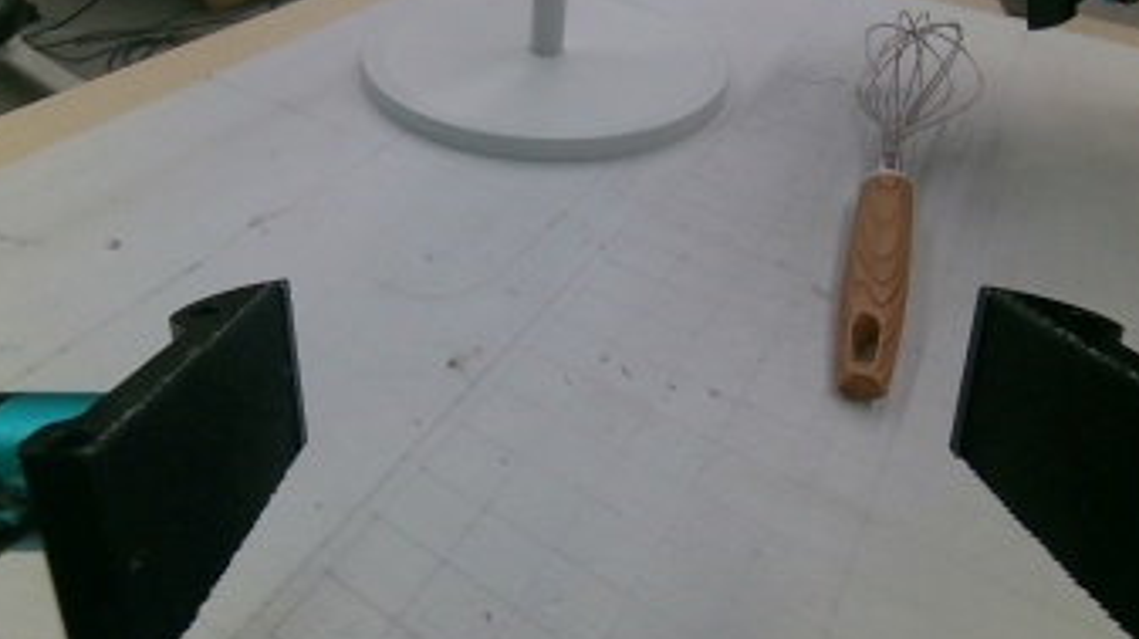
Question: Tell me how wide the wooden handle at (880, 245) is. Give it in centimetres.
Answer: 2.3cm.

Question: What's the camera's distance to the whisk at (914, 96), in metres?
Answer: 0.435m.

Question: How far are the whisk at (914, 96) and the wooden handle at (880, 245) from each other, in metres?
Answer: 0.197m.

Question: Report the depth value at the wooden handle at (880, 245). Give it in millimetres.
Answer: 286mm.

